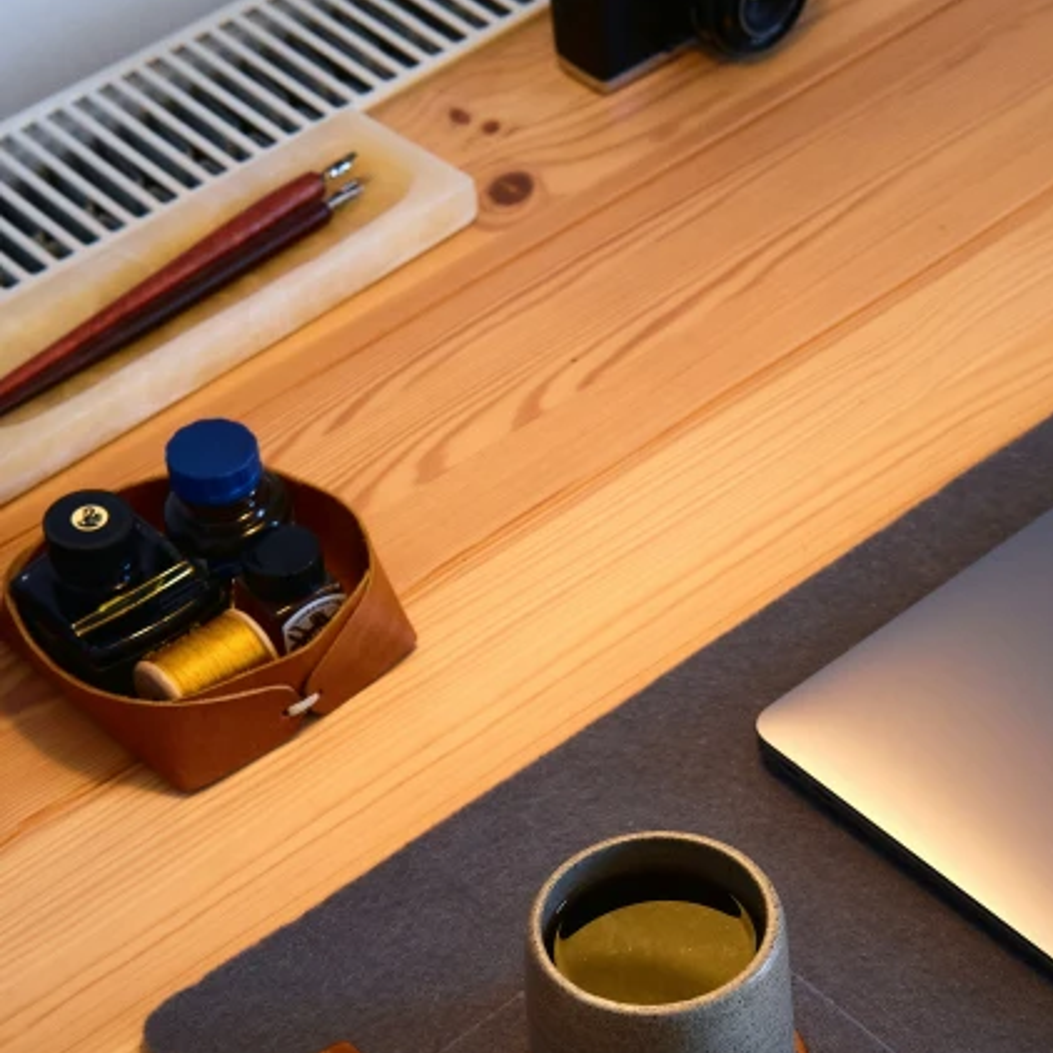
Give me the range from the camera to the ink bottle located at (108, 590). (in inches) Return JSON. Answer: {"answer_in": 41.6}
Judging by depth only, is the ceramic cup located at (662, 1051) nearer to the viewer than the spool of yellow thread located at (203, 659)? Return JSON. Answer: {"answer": true}
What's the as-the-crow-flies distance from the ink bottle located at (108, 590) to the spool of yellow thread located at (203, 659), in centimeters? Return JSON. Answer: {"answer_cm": 3.8}
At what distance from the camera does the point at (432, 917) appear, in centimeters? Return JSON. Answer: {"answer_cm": 102.0}
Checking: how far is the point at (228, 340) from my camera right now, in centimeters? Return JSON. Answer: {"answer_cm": 119.6}
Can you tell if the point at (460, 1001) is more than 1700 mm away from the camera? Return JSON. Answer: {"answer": false}
